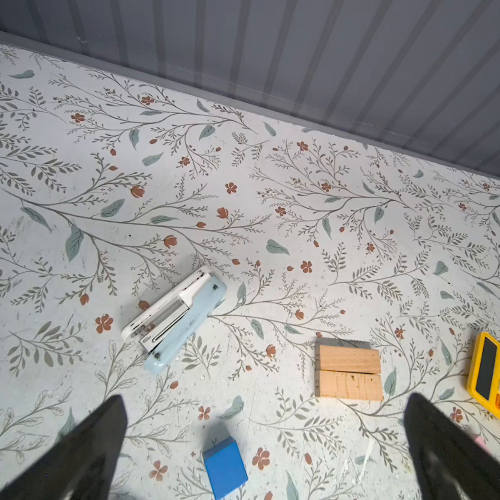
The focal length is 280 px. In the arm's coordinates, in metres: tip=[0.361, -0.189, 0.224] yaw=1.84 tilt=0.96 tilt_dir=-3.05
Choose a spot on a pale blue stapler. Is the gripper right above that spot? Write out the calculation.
Pale blue stapler: pixel (176, 318)
Spot straight below the gripper: (208, 408)
Gap right in the picture ~ -0.039 m
Gap up in the picture ~ 0.073 m
Picture right, in the arm's axes = (cos(yaw), sin(yaw)) = (cos(1.84), sin(1.84)) = (-0.266, 0.964)
Picture up, in the arm's axes = (-sin(yaw), cos(yaw)) = (-0.964, -0.266)
Move = gap right * picture right + gap up * picture up = -0.039 * (-0.266, 0.964) + 0.073 * (-0.964, -0.266) = (-0.060, -0.057) m
Target = tip + move = (0.361, -0.189) + (-0.060, -0.057) = (0.301, -0.246) m
Distance to move = sqrt((-0.060)**2 + (-0.057)**2) = 0.083 m
Lined up (within 0.02 m)? 0.083 >= 0.02, so no
